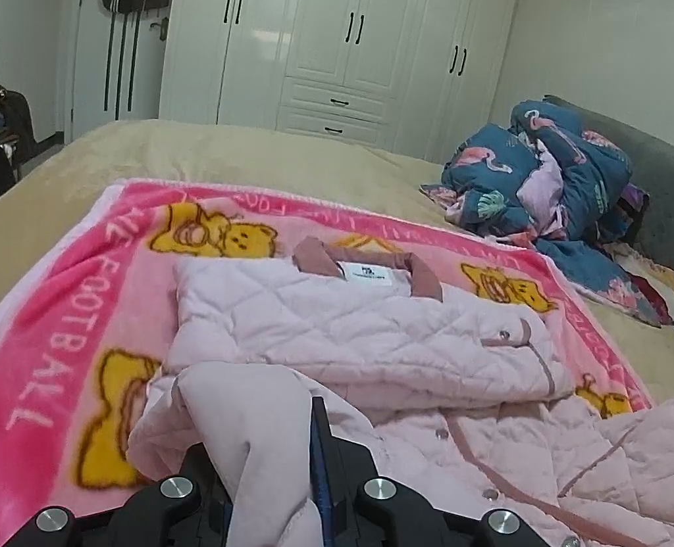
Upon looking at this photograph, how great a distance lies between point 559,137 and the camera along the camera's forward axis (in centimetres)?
120.4

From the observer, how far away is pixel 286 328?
0.390 metres

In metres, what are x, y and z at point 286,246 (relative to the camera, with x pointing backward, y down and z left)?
(-0.699, -0.048, 0.086)

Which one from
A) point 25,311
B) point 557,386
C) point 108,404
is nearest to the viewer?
point 108,404

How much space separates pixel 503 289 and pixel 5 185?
1.812 meters

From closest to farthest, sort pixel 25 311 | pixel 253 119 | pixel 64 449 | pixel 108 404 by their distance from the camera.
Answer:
pixel 64 449 → pixel 108 404 → pixel 25 311 → pixel 253 119

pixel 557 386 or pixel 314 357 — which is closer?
pixel 314 357

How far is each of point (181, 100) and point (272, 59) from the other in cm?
65.7

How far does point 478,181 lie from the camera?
3.726 feet

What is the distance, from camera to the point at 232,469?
8.2 centimetres

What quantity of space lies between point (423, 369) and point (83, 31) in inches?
137.20

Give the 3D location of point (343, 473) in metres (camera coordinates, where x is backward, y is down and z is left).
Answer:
(-0.085, 0.046, -0.003)

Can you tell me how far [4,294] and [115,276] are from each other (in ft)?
0.531

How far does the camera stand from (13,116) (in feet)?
4.798

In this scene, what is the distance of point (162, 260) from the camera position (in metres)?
0.554

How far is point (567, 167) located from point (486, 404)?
110.2cm

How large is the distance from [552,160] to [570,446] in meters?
1.116

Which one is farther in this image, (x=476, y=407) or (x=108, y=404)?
(x=476, y=407)

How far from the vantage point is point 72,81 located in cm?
251.8

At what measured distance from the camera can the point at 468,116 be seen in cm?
286.7

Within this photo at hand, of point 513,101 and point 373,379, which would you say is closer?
point 373,379

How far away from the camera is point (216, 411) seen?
0.322ft

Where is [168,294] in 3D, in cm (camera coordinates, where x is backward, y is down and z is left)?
(-49.1, 2.4, 21.6)
